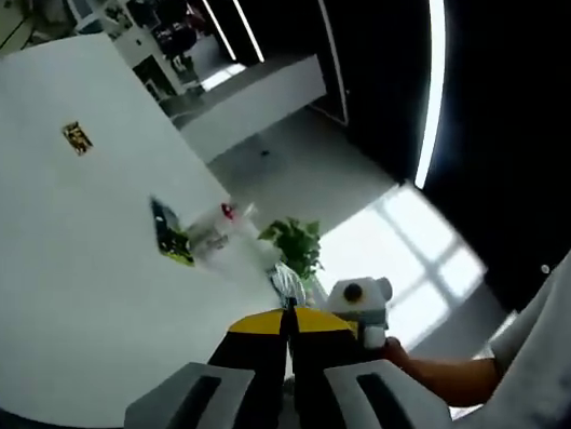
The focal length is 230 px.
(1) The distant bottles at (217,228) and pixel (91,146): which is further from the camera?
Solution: distant bottles at (217,228)
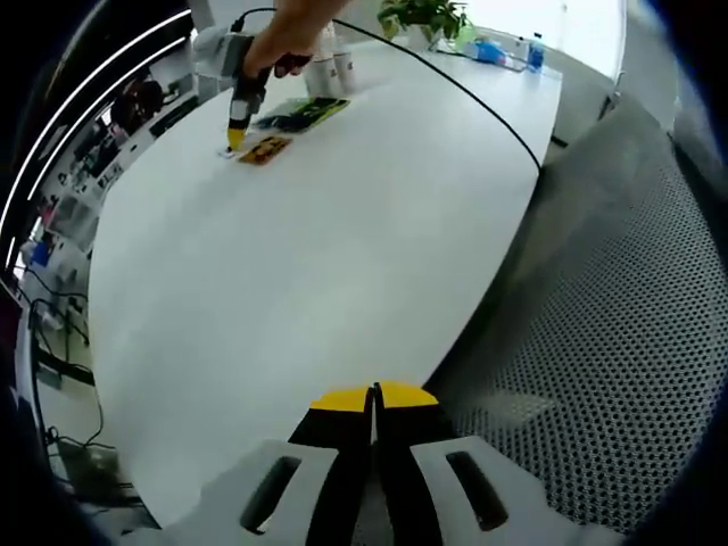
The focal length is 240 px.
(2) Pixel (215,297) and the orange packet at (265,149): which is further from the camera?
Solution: orange packet at (265,149)
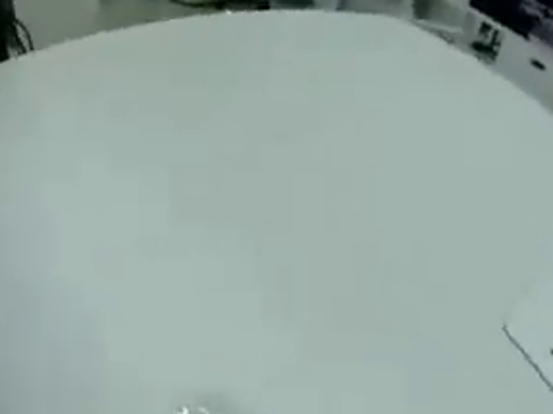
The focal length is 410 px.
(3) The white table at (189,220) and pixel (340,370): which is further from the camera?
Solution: white table at (189,220)
